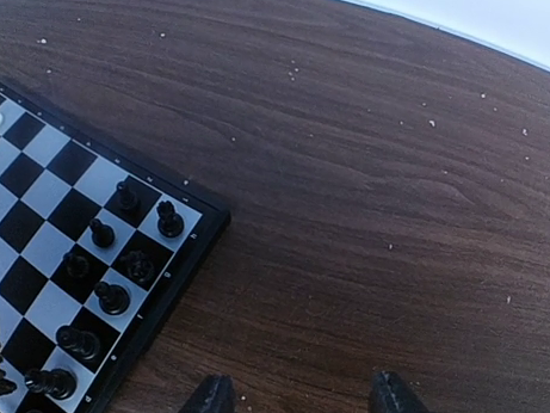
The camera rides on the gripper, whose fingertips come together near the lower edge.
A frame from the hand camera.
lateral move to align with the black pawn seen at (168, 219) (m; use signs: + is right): -0.08
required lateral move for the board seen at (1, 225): left
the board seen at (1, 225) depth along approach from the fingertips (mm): 143
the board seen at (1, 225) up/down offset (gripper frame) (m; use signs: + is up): -0.04
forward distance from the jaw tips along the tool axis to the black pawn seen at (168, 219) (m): 0.15
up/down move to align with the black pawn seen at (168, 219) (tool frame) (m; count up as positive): -0.04
